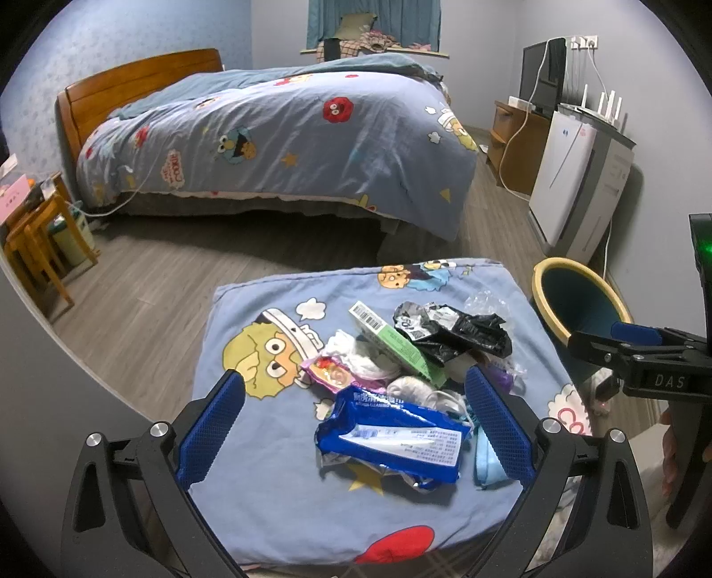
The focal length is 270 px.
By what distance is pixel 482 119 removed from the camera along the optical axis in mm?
2358

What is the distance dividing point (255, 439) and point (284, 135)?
694 millimetres

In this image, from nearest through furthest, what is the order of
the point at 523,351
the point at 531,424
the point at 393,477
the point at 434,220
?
1. the point at 531,424
2. the point at 393,477
3. the point at 523,351
4. the point at 434,220

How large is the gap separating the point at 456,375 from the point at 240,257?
0.784 metres

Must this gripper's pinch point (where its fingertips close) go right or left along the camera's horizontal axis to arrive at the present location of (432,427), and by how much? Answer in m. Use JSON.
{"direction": "right", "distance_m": 0.073}

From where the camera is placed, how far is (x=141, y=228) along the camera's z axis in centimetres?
103.0

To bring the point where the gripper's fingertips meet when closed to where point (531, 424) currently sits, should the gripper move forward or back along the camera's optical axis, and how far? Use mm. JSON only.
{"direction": "back", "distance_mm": 63}

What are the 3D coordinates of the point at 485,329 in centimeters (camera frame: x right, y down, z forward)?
(15.1, 4.2, 29.4)

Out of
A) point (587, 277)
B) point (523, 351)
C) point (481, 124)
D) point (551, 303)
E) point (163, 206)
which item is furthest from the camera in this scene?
point (481, 124)

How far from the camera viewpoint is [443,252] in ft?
2.911

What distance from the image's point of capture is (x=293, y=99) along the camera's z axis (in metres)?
0.577

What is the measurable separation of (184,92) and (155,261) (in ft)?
3.224

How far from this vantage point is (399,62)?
57.2 cm

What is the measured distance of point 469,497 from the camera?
0.716 feet

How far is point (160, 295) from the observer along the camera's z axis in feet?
2.403

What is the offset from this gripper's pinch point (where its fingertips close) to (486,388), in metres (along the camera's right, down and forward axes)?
(0.051, 0.002, -0.037)

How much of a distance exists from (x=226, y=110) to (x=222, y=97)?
0.137m

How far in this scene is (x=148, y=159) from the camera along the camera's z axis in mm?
754

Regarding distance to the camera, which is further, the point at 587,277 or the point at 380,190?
the point at 380,190

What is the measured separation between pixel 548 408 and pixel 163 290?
1.027 meters

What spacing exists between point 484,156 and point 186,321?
7.141 feet

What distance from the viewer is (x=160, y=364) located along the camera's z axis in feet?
1.857

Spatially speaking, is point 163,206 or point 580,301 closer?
point 580,301

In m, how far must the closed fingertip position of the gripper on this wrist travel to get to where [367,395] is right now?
0.150

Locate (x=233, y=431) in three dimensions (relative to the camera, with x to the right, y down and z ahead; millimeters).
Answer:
(-145, 163, 271)

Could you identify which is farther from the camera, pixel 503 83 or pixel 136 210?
pixel 503 83

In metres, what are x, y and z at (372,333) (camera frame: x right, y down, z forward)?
(0.018, 0.043, 0.296)
